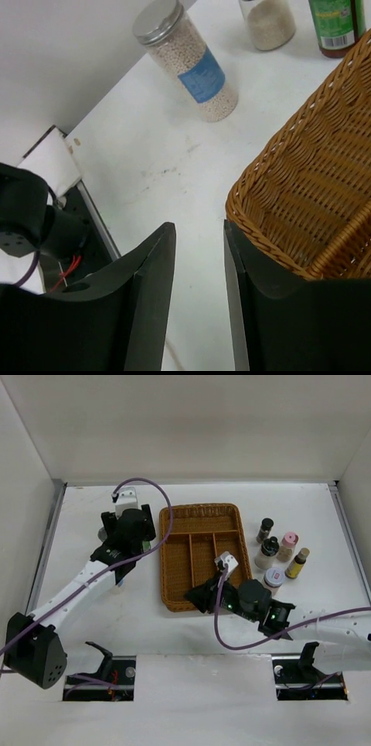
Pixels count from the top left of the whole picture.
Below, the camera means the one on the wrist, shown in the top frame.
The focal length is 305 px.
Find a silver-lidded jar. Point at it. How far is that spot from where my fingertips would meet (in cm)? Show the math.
Where the fingertips would meet: at (198, 227), depth ≈ 14.9 cm
Silver-lidded jar: at (188, 65), depth ≈ 33.8 cm
Forward = object depth - fingertip depth = 33.8 - 14.9 = 18.9 cm
Right of the fingertips ≈ -1.8 cm
Down from the fingertips ≈ -15.5 cm
Distance = √(forward² + right² + down²) = √(18.9² + (-1.8)² + (-15.5)²) = 24.5 cm
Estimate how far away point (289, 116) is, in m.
0.36
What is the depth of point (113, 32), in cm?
59.9
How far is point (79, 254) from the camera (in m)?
0.41
